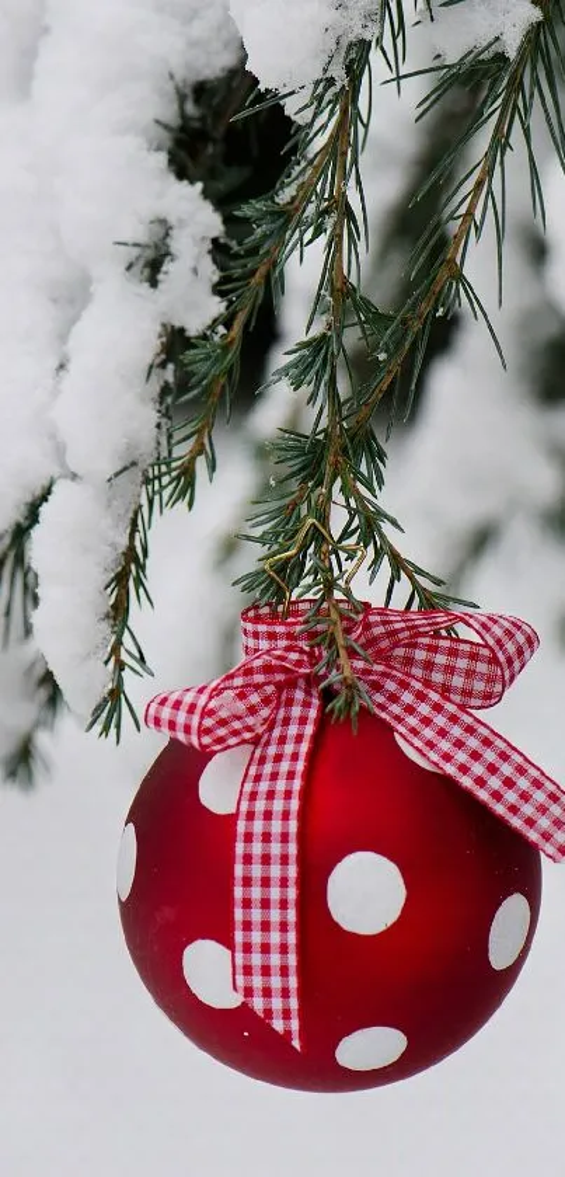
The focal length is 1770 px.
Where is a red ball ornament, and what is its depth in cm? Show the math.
Position in the image: (358, 901)
Edges: (118, 880), (530, 935)
Apparent size = sqrt((530 - 118)^2 + (935 - 880)^2) = 416 px
Physical size: about 7.9 cm
Distance = focal length * physical size / apparent size = 1770 * 7.9 / 416 = 33.6 cm
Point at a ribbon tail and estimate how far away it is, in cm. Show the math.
Position in the image: (272, 864)
Edges: (264, 1019), (286, 688)
Apparent size = sqrt((286 - 264)^2 + (1019 - 688)^2) = 332 px
Physical size: about 6.1 cm
Distance = focal length * physical size / apparent size = 1770 * 6.1 / 332 = 32.5 cm
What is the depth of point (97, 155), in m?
0.428
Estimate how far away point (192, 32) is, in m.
0.437
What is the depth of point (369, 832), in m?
0.330
